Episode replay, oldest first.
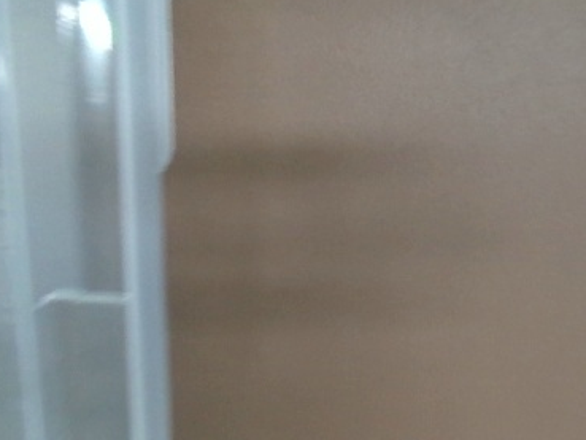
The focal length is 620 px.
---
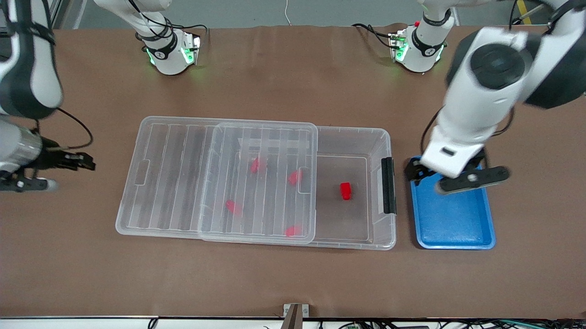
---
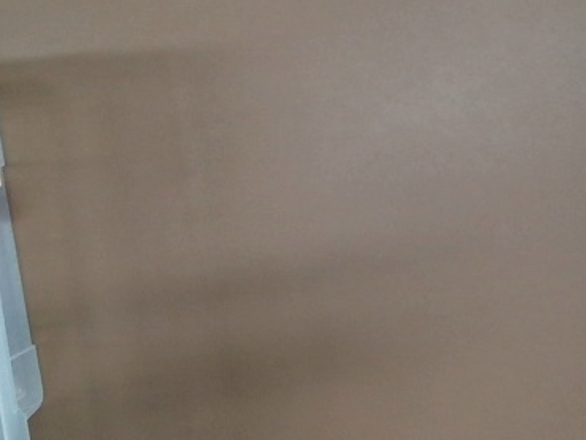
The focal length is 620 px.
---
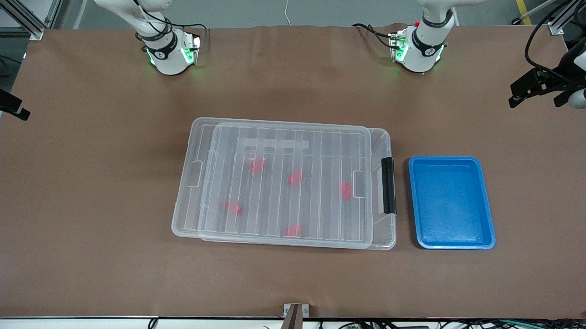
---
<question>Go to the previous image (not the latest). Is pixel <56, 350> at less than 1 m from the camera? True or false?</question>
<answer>True</answer>
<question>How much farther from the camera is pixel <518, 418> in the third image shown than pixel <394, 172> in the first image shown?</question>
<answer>0.234 m</answer>
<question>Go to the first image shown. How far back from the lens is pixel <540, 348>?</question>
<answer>0.388 m</answer>
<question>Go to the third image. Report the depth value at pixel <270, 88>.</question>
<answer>0.617 m</answer>
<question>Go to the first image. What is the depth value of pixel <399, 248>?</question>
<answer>0.390 m</answer>
